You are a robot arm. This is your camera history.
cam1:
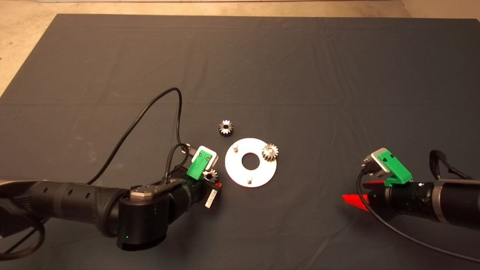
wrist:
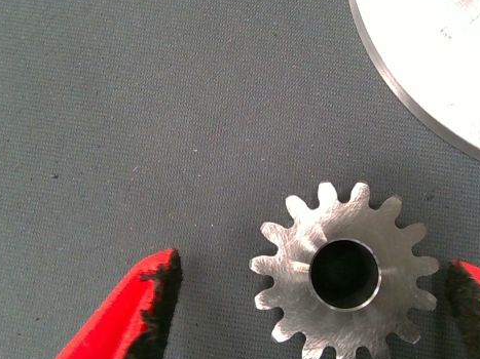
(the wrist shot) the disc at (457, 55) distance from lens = 10.3 cm
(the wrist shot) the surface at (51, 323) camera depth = 11.4 cm
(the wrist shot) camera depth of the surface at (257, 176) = 11.3 cm
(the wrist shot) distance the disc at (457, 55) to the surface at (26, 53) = 12.5 cm
